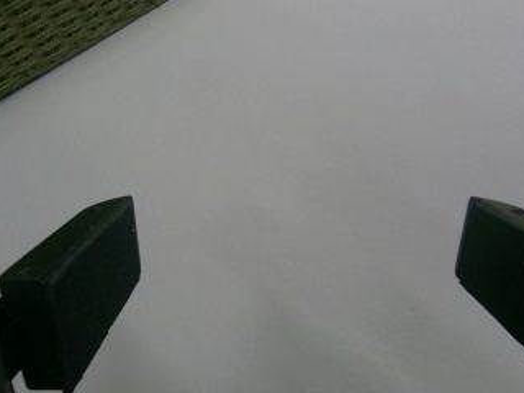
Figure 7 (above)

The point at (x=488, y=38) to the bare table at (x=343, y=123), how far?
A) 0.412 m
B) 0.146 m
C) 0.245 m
B)
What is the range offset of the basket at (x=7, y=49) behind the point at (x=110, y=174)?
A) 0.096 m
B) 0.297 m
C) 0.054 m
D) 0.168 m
C)
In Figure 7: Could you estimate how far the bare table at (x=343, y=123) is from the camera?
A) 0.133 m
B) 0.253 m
B)
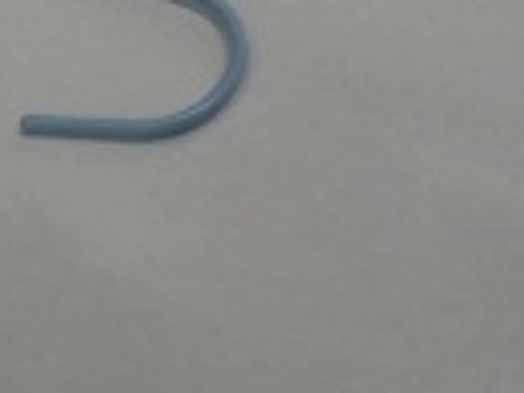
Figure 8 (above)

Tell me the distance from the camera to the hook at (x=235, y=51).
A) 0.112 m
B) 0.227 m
B)
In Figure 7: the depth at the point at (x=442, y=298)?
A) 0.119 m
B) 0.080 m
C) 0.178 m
C)
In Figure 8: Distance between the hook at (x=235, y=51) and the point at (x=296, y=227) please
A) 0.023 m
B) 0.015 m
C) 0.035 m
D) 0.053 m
D)
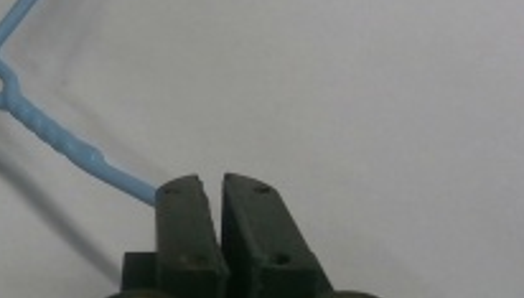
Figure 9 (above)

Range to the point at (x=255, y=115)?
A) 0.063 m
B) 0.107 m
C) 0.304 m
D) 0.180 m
D)
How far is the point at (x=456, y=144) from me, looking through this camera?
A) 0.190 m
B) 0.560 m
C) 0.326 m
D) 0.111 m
A)
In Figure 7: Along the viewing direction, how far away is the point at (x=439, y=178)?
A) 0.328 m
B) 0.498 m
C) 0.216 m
C)
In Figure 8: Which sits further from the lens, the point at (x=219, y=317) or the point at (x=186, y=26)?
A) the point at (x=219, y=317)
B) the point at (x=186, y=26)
B)
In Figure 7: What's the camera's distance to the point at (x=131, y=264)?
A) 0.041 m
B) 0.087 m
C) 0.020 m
B)
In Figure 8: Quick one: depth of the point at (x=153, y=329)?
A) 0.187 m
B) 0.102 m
A)
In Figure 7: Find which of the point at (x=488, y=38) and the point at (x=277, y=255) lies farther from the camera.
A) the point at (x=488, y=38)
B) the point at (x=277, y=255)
A)
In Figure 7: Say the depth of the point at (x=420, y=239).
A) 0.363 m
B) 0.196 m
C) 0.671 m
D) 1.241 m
B)
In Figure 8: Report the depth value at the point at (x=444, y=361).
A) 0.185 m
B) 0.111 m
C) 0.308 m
A)
